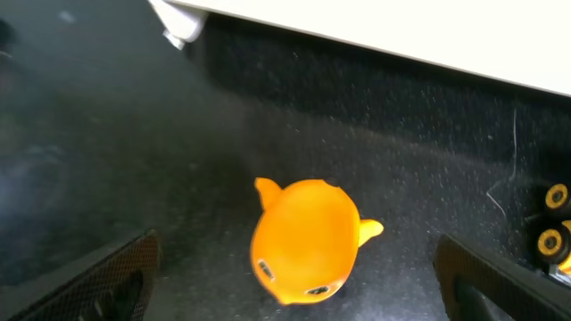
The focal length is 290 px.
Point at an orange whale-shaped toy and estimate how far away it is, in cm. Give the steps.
Position in the image: (306, 241)
Endpoints: (315, 302), (318, 179)
Apparent size = √((318 − 315)² + (302 − 179)²) = 123 px
Actual size ≈ 6.7 cm
Depth = focal length × actual size / apparent size = 290 × 6.7 / 123 = 15.8 cm
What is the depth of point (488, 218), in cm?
27.0
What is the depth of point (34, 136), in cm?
33.2
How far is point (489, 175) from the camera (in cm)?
28.2
